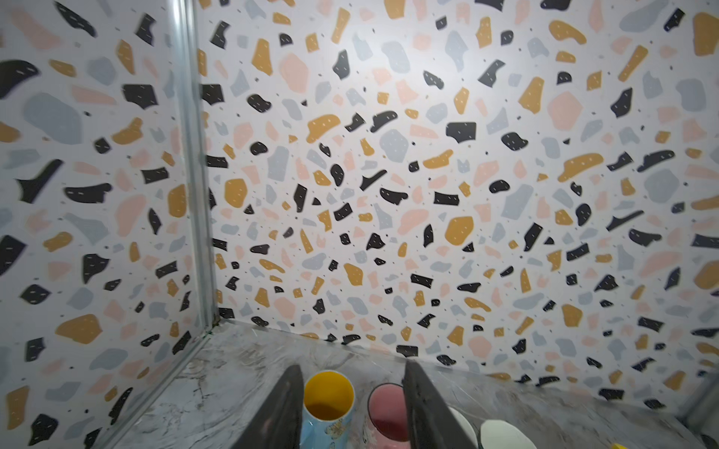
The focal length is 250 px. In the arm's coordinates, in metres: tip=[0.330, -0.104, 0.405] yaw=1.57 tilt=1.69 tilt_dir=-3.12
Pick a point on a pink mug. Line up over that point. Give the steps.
Pink mug: at (388, 421)
Where the gripper would land: below the image
Gap right in the image ≈ 0.113 m
Gap up in the image ≈ 0.234 m
Image right, in the arm's axes = (cos(yaw), sin(yaw)) = (cos(1.57), sin(1.57)) = (0.001, 1.000)
Image up, in the arm's axes = (-sin(yaw), cos(yaw)) = (-1.000, 0.001)
Move = gap right * image right + gap up * image up = 0.113 * (0.001, 1.000) + 0.234 * (-1.000, 0.001) = (-0.234, 0.113) m
Goal = tip + move = (0.330, -0.104) + (-0.234, 0.113) = (0.096, 0.009) m
Length of the move = sqrt((-0.234)^2 + 0.113^2) = 0.260 m
Lined up before moving (within 0.02 m)? 0.260 >= 0.02, so no
